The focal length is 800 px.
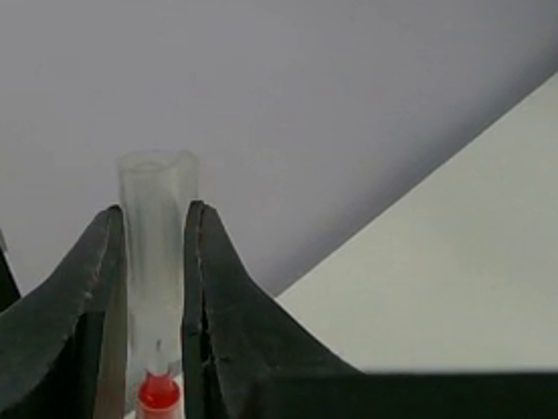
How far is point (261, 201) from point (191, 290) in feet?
1.99

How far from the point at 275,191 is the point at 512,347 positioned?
248 millimetres

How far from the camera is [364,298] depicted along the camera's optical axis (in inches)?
26.04

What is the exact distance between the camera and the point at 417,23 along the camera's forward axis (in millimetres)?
696

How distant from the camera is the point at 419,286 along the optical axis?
2.091ft

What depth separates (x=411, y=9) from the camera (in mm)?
690

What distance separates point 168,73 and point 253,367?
58.2cm

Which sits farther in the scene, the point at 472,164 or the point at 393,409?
the point at 472,164

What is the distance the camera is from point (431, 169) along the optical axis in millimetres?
754

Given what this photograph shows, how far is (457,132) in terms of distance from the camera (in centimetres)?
75.0

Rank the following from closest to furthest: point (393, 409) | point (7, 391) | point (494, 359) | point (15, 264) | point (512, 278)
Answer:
point (393, 409) → point (7, 391) → point (494, 359) → point (512, 278) → point (15, 264)

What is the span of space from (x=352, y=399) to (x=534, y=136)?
694 millimetres

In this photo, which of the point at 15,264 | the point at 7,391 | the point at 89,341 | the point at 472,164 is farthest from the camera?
the point at 472,164

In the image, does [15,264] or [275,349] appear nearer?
[275,349]

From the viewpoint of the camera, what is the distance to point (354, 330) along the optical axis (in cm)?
64.0

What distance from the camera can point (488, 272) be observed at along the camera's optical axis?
1.994 ft

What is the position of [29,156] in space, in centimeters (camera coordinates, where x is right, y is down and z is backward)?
(-20.2, -4.2, -63.0)

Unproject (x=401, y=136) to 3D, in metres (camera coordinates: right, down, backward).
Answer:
(0.108, -0.066, -0.732)

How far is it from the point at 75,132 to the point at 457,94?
342mm

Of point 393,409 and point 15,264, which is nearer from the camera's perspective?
point 393,409

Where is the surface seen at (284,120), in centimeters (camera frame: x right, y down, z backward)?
(0.4, -7.7, -69.0)

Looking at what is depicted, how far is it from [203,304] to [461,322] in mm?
509

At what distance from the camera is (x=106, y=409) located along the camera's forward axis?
103 mm
